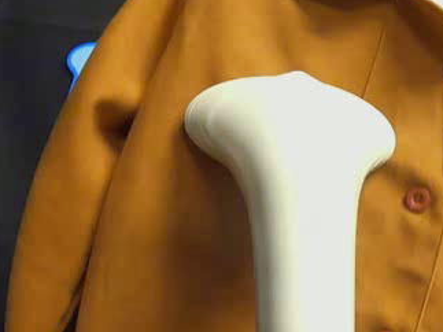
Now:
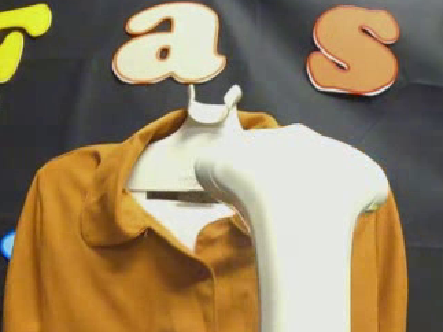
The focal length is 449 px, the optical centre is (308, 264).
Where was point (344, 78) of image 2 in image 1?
out of view
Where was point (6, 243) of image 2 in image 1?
[77, 55]
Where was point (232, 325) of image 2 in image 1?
out of view
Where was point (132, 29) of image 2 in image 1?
out of view
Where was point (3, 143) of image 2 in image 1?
out of view
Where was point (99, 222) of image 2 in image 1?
out of view
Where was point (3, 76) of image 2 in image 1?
out of view
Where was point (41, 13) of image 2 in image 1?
out of view
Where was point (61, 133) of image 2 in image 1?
out of view
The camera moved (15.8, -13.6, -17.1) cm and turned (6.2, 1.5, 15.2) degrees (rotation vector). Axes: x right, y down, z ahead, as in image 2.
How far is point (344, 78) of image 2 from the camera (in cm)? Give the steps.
Same point in image 1: out of view, so can't triangulate
Depth by eye ≈ 87.8 cm
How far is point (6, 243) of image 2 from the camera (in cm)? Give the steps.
Same point in image 1: (77, 55)
Lens distortion: too large to triangulate
Depth by eye ≈ 75.0 cm
